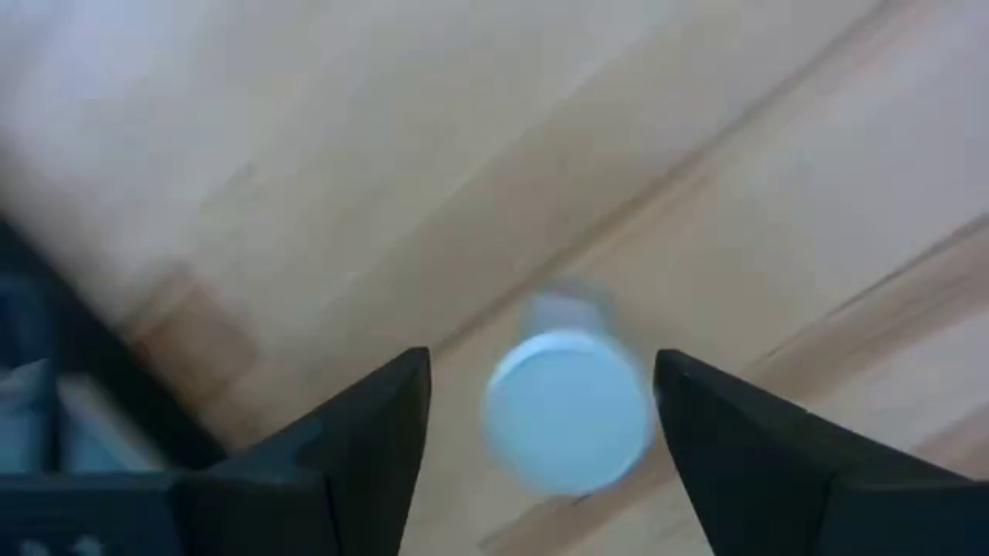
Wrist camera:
I want to know how far the bottle at pixel (564, 410) is from the camera. Reply in plain English. About 87 mm.
